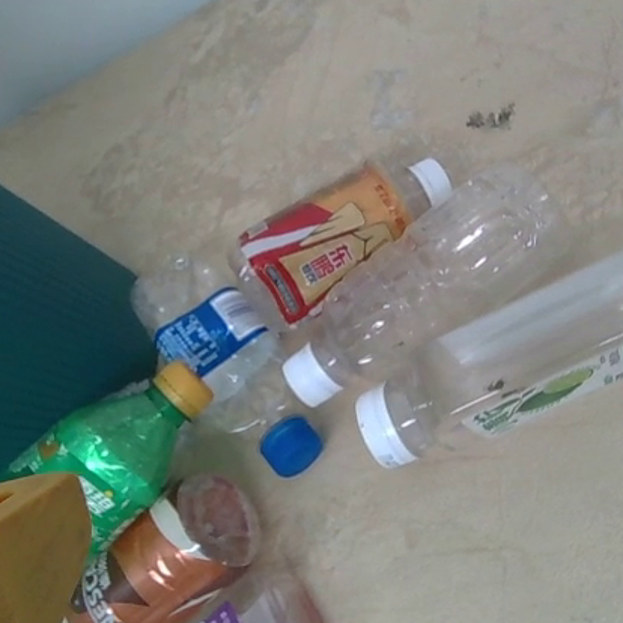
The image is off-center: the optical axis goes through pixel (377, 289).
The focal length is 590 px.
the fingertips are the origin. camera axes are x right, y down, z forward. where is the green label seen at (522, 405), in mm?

(66, 19, 176)

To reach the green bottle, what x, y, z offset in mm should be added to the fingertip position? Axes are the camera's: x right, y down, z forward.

(-128, 41, 192)

